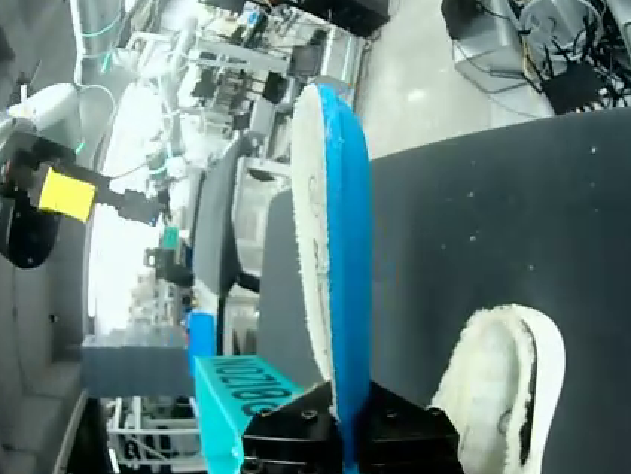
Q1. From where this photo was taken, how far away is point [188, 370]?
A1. 163.2 cm

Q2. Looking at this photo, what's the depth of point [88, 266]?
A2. 440.2 cm

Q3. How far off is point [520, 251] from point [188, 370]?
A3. 185.8 cm

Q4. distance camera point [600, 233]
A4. 15.4 cm

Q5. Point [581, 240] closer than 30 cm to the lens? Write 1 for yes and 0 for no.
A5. 1

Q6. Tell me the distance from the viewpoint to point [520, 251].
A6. 21.4 cm

